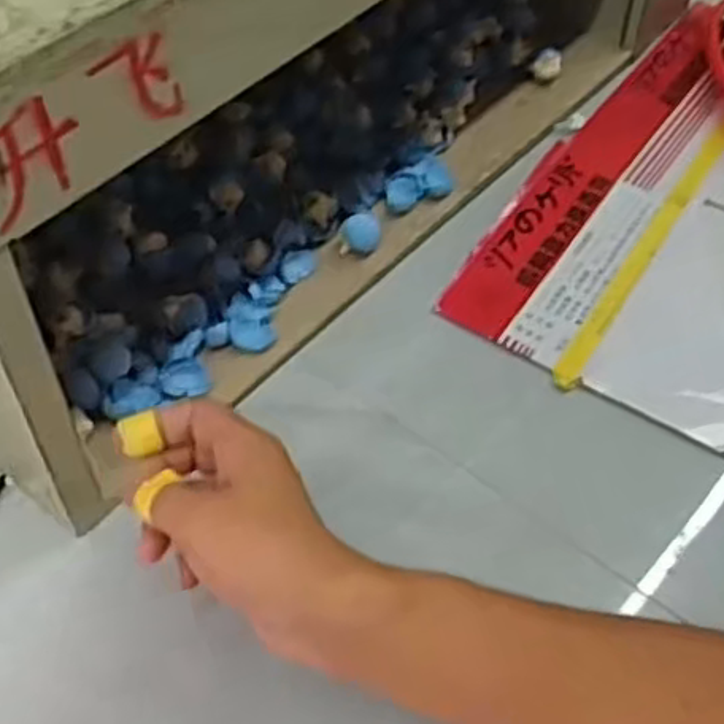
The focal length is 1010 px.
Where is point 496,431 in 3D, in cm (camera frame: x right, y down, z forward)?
(7.9, 4.1, 59.4)

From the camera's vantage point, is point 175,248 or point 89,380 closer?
point 89,380

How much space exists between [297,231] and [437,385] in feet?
0.453

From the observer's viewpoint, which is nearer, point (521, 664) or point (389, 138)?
point (521, 664)

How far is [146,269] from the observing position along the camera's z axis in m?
0.640

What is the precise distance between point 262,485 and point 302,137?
34.4 cm

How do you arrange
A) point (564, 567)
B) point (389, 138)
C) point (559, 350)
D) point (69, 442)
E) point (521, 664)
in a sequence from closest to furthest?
point (521, 664), point (69, 442), point (564, 567), point (559, 350), point (389, 138)

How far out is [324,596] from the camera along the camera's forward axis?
42.0 centimetres

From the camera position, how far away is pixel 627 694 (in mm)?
427

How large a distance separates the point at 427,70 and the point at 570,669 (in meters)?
0.480

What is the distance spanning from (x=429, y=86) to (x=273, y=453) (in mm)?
379

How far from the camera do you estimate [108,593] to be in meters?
0.540

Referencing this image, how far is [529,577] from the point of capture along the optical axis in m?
0.569

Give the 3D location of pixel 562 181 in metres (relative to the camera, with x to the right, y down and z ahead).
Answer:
(0.142, -0.127, 0.712)

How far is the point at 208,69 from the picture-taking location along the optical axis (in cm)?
43.7

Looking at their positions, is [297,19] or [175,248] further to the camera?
[175,248]

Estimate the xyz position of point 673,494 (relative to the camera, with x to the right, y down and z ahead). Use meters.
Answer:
(0.180, 0.077, 0.577)

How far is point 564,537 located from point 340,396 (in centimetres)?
16.0

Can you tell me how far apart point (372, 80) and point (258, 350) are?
0.255m

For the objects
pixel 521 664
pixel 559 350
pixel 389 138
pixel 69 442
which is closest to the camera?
pixel 521 664

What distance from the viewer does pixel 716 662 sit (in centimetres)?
43.5

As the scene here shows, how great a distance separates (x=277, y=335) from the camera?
0.622 m

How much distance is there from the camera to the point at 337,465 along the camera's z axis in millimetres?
618
